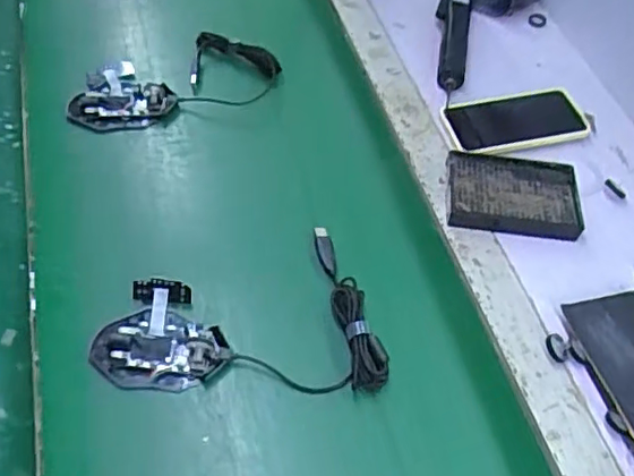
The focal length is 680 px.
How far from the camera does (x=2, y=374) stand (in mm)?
573

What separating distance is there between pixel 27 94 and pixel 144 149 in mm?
182

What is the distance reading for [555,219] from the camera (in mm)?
695

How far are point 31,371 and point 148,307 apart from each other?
11.1 centimetres

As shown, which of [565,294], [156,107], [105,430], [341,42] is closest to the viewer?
[105,430]

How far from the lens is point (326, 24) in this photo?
0.907 m

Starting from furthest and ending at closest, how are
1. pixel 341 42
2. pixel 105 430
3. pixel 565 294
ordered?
pixel 341 42 → pixel 565 294 → pixel 105 430

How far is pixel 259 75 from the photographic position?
2.615ft

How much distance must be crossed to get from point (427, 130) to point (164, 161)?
0.963 ft

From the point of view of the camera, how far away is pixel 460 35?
2.772 feet

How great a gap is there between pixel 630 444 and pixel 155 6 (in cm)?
73.7

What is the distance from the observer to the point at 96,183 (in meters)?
0.697

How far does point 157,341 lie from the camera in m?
0.591

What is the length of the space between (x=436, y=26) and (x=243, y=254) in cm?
39.4

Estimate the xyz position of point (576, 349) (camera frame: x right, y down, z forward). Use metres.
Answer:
(0.232, 0.100, 0.605)

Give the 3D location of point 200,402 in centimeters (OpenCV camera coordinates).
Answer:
(-9.8, 13.9, 57.0)

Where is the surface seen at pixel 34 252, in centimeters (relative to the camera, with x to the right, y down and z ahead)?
(-27.1, 1.4, 64.9)

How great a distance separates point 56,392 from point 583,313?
47.2 cm

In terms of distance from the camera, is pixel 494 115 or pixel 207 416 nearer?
pixel 207 416

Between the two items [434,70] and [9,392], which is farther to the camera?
[434,70]

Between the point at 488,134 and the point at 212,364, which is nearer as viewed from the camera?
the point at 212,364

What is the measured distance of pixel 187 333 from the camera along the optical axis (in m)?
0.582

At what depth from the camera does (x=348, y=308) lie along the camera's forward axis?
0.617m
